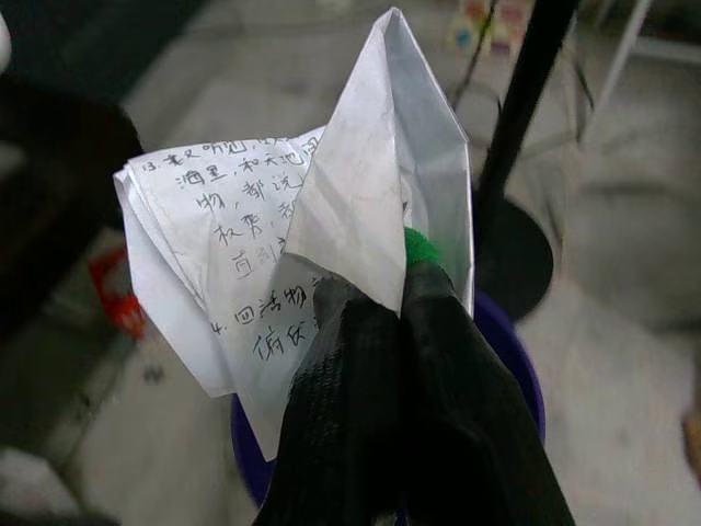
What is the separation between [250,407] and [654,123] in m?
1.051

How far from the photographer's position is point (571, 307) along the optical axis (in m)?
0.743

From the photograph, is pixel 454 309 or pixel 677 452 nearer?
pixel 454 309

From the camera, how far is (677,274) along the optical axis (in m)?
0.777

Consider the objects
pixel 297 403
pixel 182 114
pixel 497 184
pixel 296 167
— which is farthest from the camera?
pixel 182 114

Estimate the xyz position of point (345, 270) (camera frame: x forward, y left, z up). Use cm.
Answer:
(8.3, 0.1, -0.2)

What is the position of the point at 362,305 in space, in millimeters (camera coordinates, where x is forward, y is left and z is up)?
(70, -2, -7)

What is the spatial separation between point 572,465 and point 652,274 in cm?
37.7

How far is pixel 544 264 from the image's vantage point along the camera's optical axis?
2.468 feet

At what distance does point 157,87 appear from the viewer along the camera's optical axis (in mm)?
968

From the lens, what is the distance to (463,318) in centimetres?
6.6

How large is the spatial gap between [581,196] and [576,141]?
4.94 inches

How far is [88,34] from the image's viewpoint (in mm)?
827

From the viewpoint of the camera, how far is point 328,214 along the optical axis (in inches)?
3.46

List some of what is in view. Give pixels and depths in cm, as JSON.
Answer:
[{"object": "crumpled white paper", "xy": [317, 219], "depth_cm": 9.2}]

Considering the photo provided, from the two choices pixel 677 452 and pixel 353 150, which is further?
pixel 677 452

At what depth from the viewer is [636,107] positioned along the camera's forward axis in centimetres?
90.4

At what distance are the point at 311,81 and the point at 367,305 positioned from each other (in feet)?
3.187
